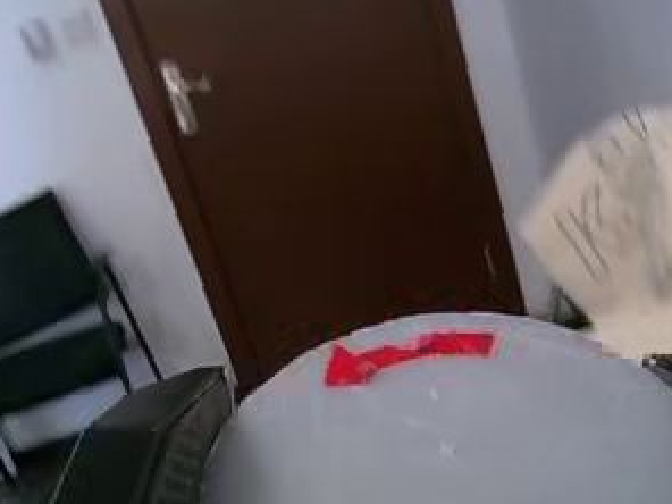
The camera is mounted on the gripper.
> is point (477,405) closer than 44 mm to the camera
No
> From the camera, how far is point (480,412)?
86 mm
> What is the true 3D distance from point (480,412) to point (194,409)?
28 mm
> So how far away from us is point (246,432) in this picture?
89 mm
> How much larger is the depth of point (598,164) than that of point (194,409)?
1389 mm
